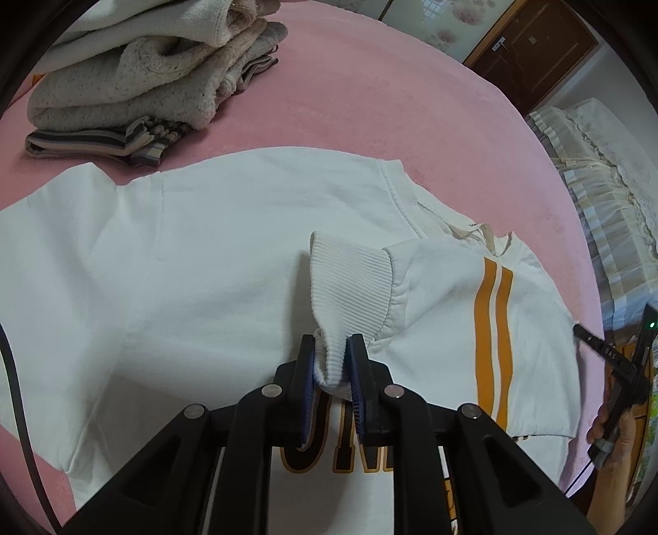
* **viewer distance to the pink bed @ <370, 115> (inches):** 9
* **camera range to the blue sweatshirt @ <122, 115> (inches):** No blue sweatshirt in this image
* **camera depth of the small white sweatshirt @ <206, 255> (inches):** 4
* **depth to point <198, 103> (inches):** 5
